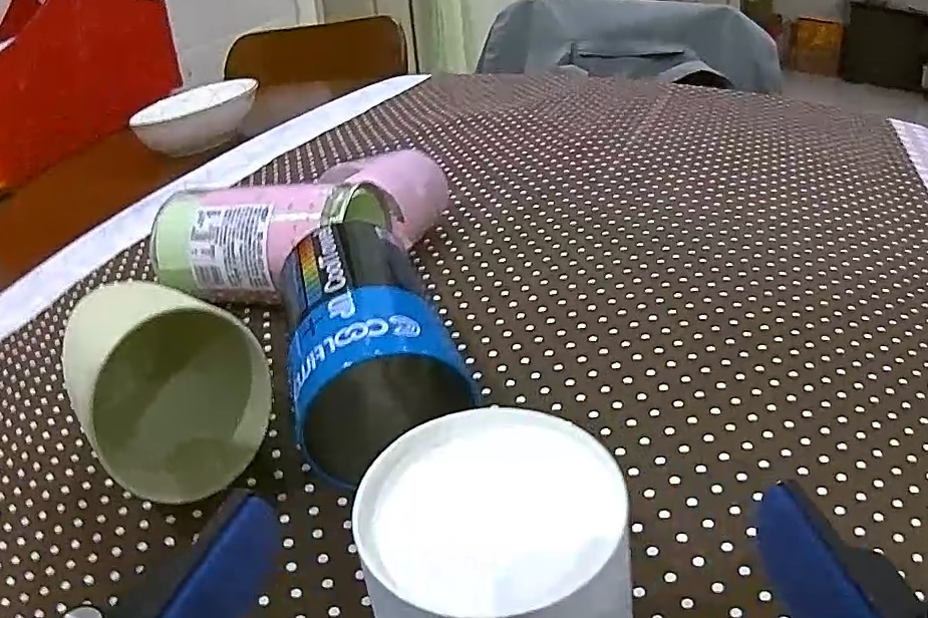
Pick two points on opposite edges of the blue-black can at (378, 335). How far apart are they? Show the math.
Physical size ≈ 5.9 cm
Edge pixels: (289, 382), (433, 307)
Size in the image = sqrt((433 - 289)^2 + (382 - 307)^2) = 162 px
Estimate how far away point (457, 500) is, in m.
0.112
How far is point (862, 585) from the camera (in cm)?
7.4
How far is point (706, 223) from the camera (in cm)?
40.7
